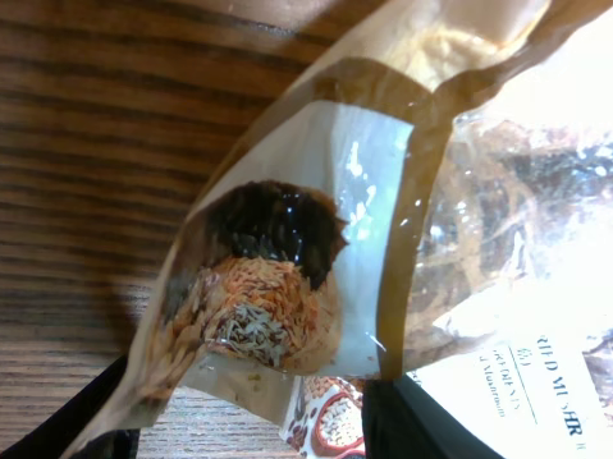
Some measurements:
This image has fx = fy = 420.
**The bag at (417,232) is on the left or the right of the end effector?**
right

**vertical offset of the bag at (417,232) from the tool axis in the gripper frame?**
up: 34 millimeters

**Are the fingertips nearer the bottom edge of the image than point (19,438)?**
no

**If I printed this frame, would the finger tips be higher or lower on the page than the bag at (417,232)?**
lower

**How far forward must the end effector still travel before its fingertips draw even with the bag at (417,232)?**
~7 millimeters

